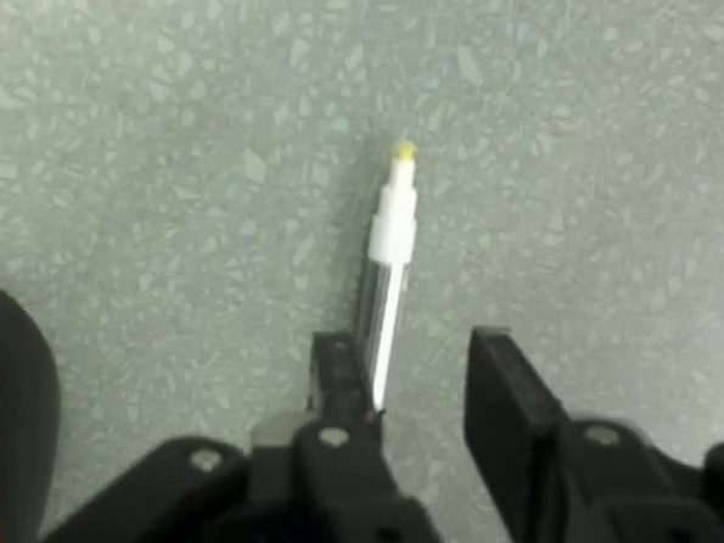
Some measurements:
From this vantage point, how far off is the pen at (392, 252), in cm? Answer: roughly 22.8 centimetres
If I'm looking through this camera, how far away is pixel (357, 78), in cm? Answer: roughly 22.1 centimetres
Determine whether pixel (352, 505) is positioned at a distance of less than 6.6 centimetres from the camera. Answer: nope
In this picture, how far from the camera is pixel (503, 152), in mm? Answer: roughly 230 millimetres
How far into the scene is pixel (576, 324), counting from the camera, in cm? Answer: roughly 24.6 centimetres
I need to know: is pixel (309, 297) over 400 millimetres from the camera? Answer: nope
